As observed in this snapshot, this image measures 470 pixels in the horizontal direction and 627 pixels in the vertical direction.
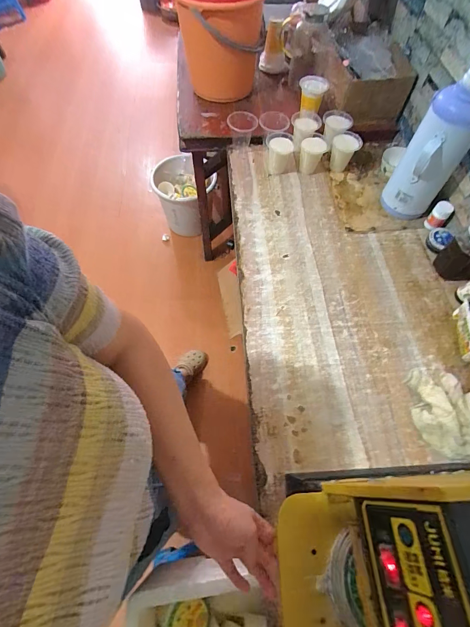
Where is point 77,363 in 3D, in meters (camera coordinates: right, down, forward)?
(-0.127, 0.039, 0.262)

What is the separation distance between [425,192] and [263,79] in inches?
33.85

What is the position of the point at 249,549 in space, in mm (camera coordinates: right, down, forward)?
(18, 282, 405)

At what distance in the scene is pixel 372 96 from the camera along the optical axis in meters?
0.926

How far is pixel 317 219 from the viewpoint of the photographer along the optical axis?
875 mm

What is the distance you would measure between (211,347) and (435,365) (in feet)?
3.197

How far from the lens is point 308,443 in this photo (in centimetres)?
62.9

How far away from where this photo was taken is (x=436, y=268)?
807 millimetres

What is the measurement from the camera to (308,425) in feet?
2.120

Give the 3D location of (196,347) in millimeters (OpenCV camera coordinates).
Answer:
(-185, 155, 1556)

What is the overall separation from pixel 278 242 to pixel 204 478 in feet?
1.978

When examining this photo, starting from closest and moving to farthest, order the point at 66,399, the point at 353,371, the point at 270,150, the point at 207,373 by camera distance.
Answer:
the point at 66,399, the point at 353,371, the point at 270,150, the point at 207,373

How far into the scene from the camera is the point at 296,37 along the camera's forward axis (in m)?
1.046

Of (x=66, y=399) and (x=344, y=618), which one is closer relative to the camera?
(x=66, y=399)

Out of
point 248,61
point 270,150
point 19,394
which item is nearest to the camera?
point 19,394

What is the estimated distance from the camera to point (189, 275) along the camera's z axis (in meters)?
1.721

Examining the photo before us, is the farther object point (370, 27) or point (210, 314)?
point (210, 314)

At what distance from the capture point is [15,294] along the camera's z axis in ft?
0.729

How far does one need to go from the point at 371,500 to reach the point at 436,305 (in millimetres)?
606

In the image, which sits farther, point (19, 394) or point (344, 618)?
point (344, 618)

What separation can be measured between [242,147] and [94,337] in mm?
881

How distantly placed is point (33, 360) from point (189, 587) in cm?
54.8

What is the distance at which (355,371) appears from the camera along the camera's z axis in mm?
693
